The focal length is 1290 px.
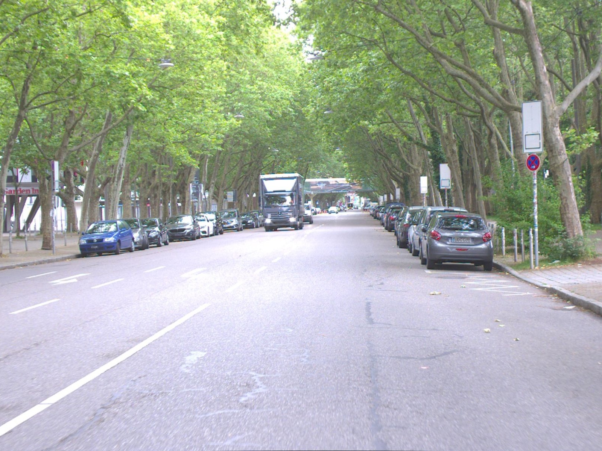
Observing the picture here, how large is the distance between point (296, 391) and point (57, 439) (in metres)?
2.70

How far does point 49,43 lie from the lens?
44063 mm

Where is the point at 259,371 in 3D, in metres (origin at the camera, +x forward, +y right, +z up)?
(12.40, -0.40, -1.40)

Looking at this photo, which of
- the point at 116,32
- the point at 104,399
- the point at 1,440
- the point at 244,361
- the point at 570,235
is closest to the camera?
the point at 1,440

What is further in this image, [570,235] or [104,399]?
[570,235]

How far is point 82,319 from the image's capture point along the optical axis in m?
18.8

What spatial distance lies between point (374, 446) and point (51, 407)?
314cm

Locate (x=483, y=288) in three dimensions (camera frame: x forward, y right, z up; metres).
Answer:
(25.16, 3.57, -1.22)

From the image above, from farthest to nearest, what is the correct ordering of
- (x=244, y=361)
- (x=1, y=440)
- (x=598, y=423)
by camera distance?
1. (x=244, y=361)
2. (x=598, y=423)
3. (x=1, y=440)

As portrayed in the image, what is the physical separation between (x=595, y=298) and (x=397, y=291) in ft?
14.0

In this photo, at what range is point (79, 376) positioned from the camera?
12.4m

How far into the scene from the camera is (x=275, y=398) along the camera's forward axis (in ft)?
34.7

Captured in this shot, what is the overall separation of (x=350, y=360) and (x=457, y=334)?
10.5ft

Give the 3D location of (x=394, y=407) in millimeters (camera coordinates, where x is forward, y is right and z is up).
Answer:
(10077, 734, -1418)

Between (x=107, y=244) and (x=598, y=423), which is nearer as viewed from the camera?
(x=598, y=423)

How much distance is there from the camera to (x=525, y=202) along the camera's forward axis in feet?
126

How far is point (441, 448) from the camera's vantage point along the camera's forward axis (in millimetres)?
8386

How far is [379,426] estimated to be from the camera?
9.16 meters

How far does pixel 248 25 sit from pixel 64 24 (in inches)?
849

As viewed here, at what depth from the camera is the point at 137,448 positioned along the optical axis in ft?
27.7

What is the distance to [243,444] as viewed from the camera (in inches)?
332

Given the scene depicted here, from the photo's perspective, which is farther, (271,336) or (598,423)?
(271,336)

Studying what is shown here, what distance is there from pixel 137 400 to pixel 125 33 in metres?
39.9
